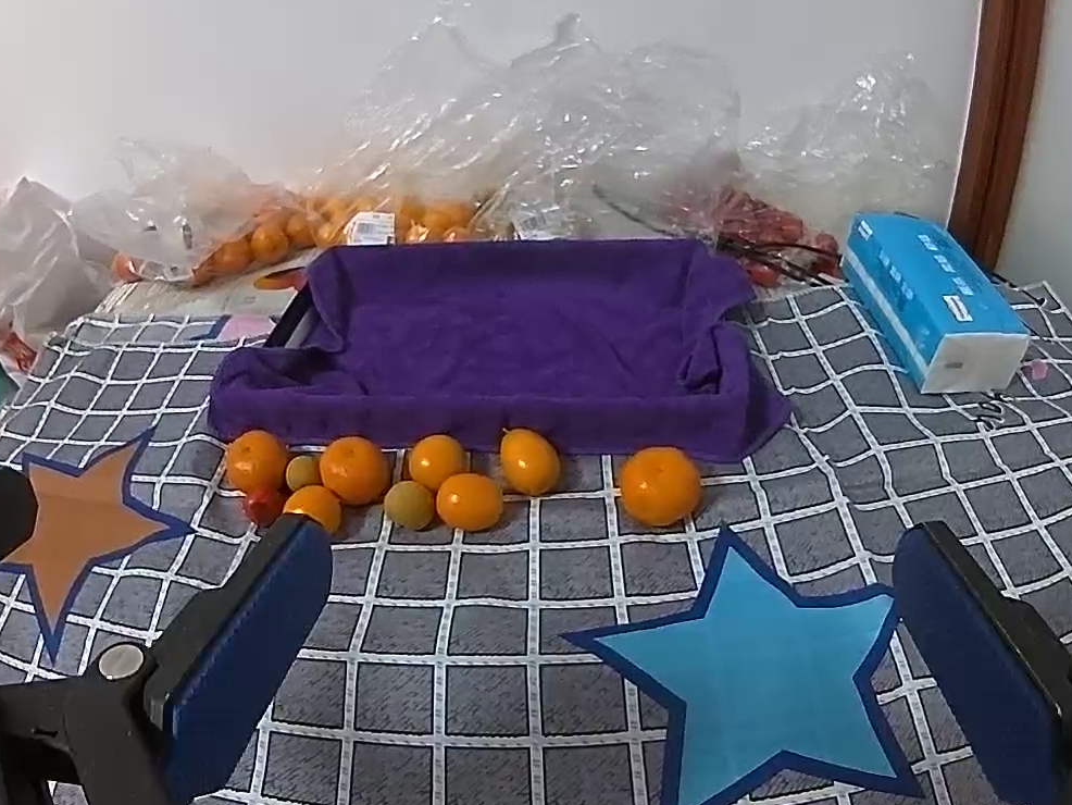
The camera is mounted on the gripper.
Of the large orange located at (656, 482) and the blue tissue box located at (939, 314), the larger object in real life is the blue tissue box.
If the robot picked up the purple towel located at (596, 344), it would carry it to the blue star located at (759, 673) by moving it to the right in the frame.
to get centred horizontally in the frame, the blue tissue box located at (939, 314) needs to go left.
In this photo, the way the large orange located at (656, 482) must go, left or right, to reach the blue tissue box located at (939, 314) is right.
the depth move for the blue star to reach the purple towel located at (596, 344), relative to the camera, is farther
